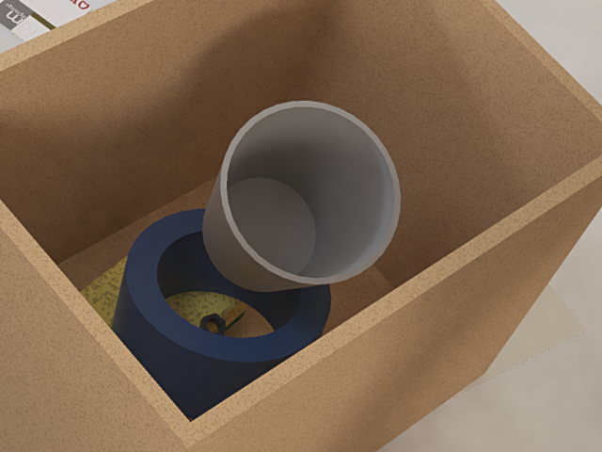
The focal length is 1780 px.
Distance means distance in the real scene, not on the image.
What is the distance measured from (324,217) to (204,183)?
6.13 inches

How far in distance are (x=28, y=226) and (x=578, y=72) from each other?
44.7 centimetres

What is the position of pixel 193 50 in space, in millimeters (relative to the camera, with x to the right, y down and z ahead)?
(-55, -90, 913)

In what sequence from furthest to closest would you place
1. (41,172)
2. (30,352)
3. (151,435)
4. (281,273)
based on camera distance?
(41,172), (281,273), (30,352), (151,435)

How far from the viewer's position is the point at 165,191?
1032mm

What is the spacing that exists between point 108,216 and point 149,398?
30.0cm

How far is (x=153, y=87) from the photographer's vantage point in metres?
0.913

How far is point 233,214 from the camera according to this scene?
3.035 feet

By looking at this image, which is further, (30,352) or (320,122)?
(320,122)

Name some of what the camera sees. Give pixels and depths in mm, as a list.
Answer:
- cup (301, 200): 938 mm

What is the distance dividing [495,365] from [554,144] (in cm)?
19.0

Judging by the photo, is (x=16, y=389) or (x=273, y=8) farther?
(x=273, y=8)

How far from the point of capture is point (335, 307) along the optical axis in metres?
1.039

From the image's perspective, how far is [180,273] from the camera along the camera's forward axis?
37.73 inches

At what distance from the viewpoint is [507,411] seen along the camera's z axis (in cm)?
103.6

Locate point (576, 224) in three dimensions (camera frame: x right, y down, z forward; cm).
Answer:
(13.9, -0.1, 90.3)

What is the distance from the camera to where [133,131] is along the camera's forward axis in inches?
36.89

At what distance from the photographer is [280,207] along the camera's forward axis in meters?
0.934
